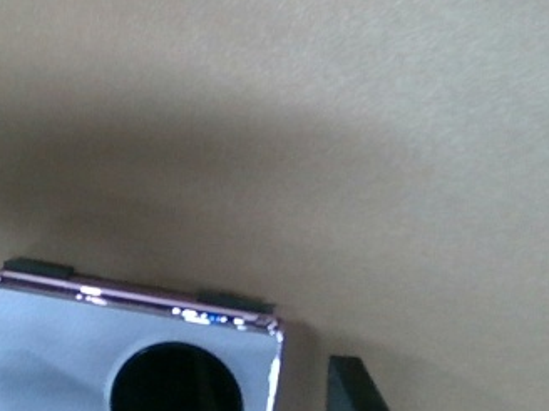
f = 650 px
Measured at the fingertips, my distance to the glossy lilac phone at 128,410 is 1.2 cm.
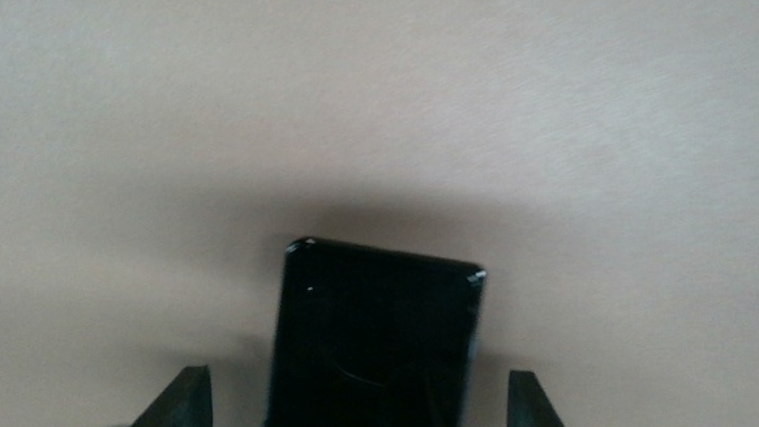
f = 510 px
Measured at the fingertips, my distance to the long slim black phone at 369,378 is 1.6 cm.
